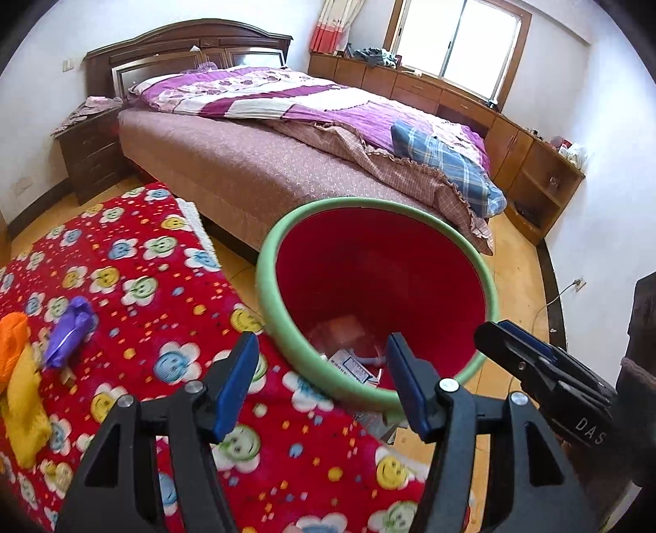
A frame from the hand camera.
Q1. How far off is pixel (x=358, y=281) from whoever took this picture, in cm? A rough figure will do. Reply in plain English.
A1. Pixel (x=358, y=281) sits 38 cm from the camera.

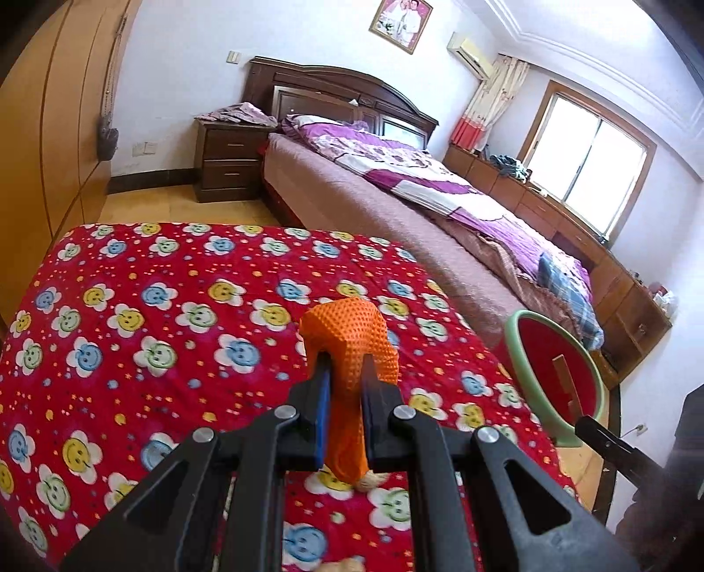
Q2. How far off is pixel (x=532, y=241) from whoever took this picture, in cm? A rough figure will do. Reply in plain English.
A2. Pixel (x=532, y=241) sits 134 cm from the camera.

